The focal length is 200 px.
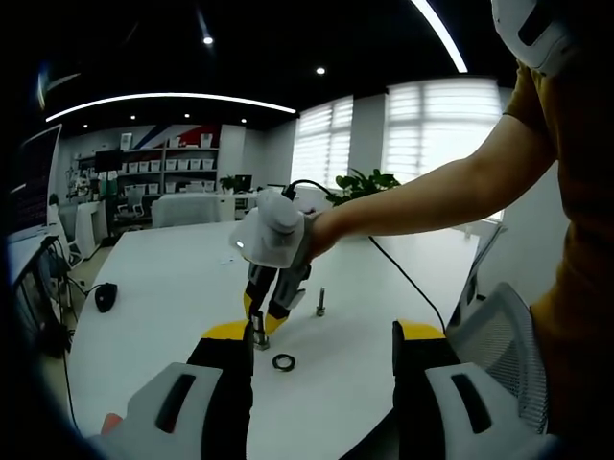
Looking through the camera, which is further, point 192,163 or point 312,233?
point 192,163

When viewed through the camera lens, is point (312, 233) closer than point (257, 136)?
Yes

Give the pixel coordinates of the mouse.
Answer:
(106, 296)

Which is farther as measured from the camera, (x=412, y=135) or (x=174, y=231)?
(x=412, y=135)

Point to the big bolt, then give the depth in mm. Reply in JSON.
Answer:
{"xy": [260, 339], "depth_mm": 282}

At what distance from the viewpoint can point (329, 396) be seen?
207 millimetres

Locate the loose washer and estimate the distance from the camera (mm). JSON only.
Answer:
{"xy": [276, 360], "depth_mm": 262}

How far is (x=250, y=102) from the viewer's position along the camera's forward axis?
3667 mm

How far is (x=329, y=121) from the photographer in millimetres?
3532

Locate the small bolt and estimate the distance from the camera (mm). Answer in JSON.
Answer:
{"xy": [321, 302], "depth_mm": 392}

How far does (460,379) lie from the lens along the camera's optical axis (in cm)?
4.7

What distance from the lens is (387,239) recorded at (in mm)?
1098

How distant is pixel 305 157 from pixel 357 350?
4301 mm

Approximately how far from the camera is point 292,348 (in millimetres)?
295

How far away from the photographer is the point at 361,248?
0.883 m

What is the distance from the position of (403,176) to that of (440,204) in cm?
257.4

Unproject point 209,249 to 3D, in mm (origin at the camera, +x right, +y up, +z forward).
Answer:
(-400, -54, 681)

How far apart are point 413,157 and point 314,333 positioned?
2.640 meters

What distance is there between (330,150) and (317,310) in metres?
3.647

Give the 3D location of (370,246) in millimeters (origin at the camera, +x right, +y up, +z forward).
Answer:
(251, -54, 922)

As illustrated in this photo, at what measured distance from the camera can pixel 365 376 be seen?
0.244 metres
